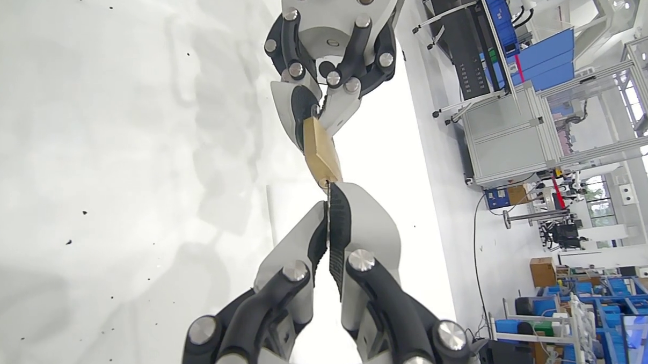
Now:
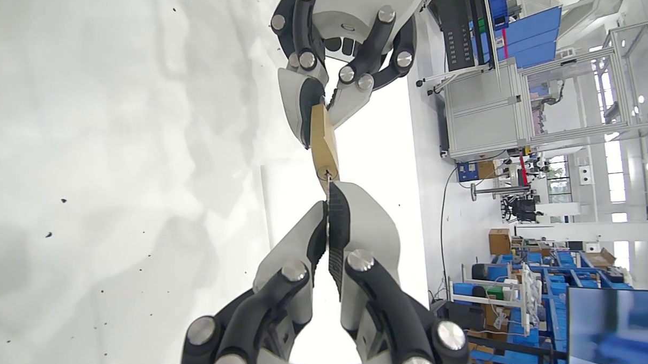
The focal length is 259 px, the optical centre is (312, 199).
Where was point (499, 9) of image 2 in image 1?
[508, 37]
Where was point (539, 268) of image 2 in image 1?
[590, 298]
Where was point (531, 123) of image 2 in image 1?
[558, 144]
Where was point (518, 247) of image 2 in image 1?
[565, 277]
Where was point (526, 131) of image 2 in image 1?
[554, 151]
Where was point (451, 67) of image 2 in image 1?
[466, 96]
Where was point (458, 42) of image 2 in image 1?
[471, 72]
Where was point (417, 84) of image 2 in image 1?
[434, 115]
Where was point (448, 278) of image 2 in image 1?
[488, 315]
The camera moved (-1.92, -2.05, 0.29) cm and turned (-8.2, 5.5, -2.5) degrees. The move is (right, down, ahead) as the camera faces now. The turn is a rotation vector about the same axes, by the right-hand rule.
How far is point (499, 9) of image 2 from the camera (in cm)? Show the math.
Same point in image 1: (508, 37)
Lens distortion: too large to triangulate
Depth by eye ≈ 204.8 cm
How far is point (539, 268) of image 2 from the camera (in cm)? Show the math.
Same point in image 1: (590, 298)
Lens distortion: too large to triangulate
Depth by eye ≈ 366.0 cm
